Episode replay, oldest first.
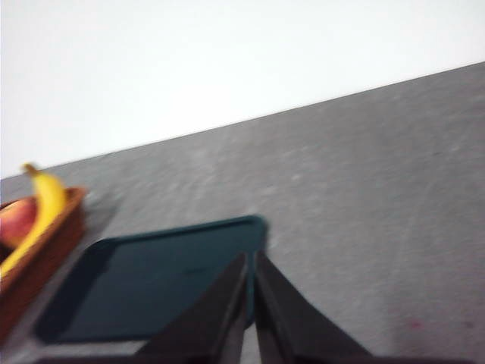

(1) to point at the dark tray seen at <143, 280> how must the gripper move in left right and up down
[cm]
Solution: left 12.5, then down 18.5
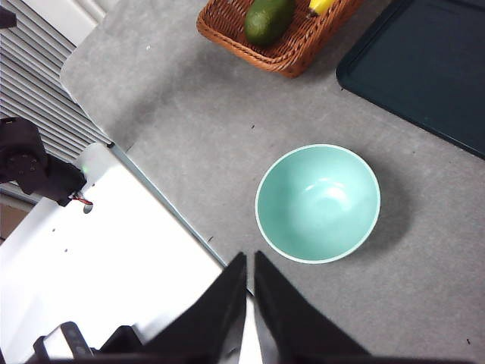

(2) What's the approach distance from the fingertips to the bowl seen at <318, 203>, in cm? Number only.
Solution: 23.8
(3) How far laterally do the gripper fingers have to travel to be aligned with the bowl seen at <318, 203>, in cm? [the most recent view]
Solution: right 7.7
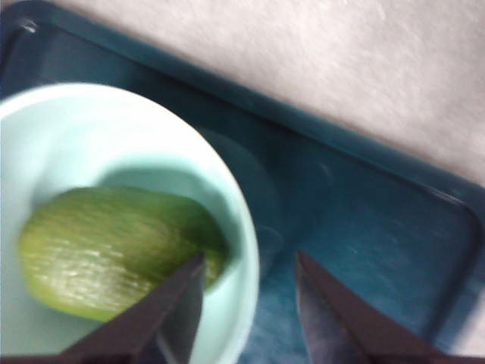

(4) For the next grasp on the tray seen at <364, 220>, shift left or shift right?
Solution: right
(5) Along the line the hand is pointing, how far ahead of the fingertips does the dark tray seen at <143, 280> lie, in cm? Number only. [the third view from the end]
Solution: 23.3
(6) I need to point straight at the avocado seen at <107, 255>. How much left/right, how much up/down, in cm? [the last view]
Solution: left 4.8, then up 0.8
